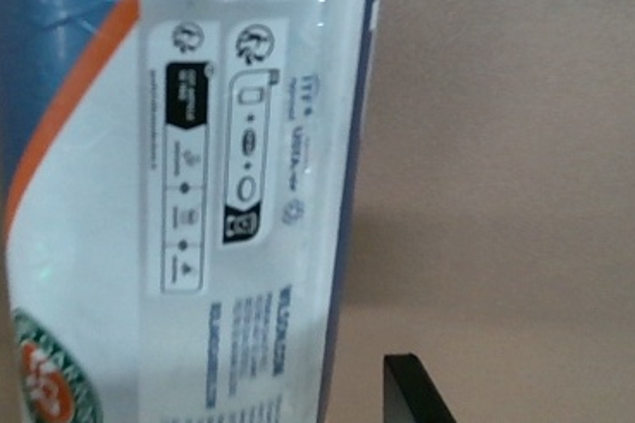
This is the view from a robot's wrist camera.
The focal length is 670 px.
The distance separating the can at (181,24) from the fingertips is 0.10 m.
